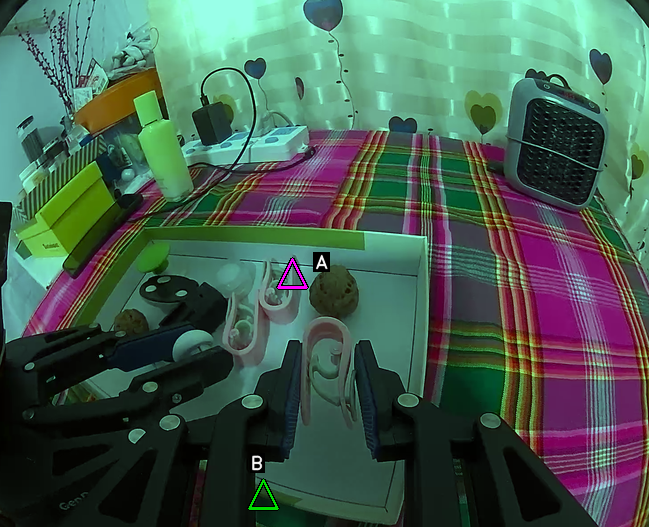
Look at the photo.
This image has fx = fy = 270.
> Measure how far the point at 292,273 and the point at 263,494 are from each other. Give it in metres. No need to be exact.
0.13
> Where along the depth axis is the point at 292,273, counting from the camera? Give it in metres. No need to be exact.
0.17
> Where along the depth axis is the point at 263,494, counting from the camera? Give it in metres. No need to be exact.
0.07
